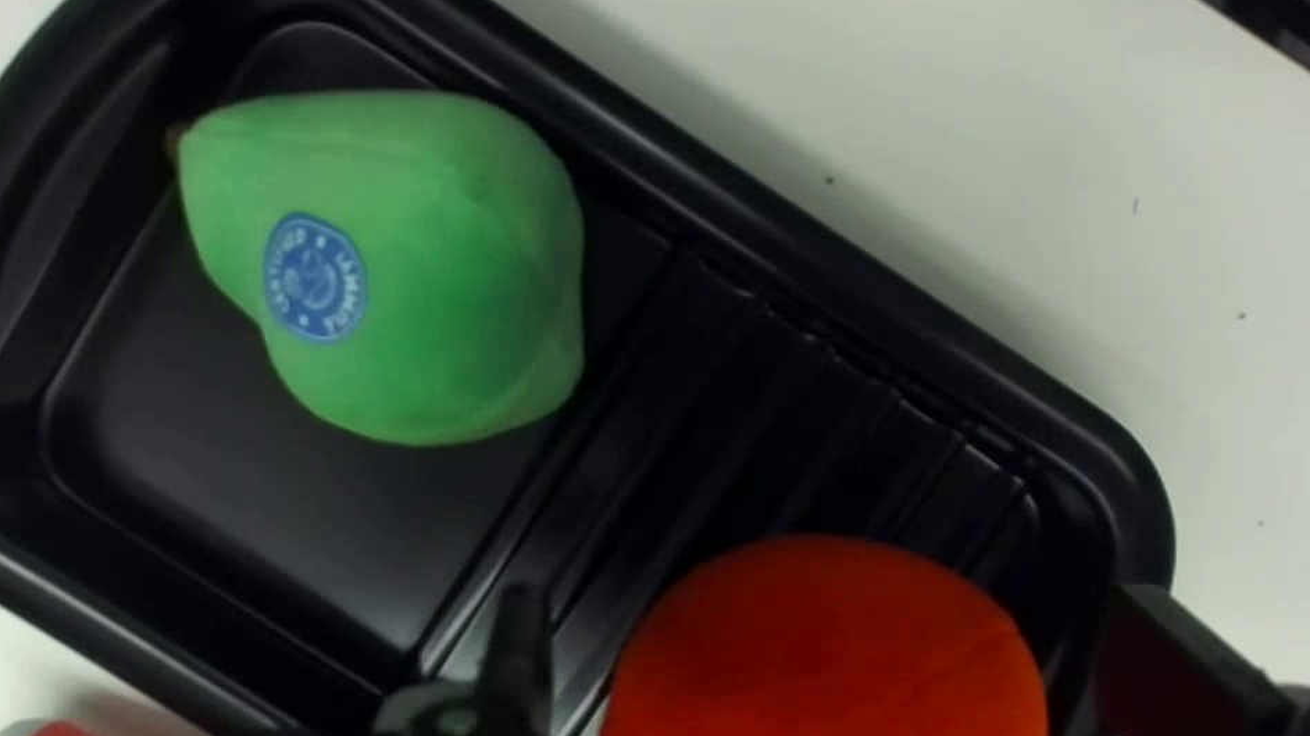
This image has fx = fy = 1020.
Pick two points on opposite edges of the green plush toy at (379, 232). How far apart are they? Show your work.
Physical span: about 6.3 cm
Opposite edges: (375, 89), (386, 443)
Span in pixels = sqrt((386 - 375)^2 + (443 - 89)^2) = 354 px
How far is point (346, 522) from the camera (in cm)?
23.2
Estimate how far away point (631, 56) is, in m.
0.22
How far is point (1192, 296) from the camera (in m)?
0.23
